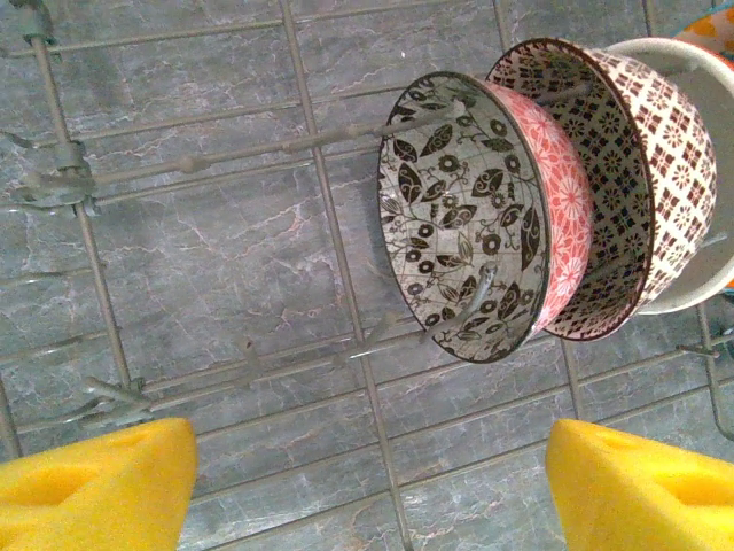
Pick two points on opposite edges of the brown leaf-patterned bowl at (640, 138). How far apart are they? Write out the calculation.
Physical size ≈ 8.3 cm
Edge pixels: (585, 48), (644, 303)
Size in pixels = √((644 − 585)² + (303 − 48)²) = 262 px
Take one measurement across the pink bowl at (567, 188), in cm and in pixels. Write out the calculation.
Physical size ≈ 7.0 cm
Edge pixels: (530, 100), (569, 300)
Size in pixels = √((569 − 530)² + (300 − 100)²) = 204 px
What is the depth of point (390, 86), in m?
0.258
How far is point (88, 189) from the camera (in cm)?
19.1
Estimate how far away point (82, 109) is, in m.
0.228
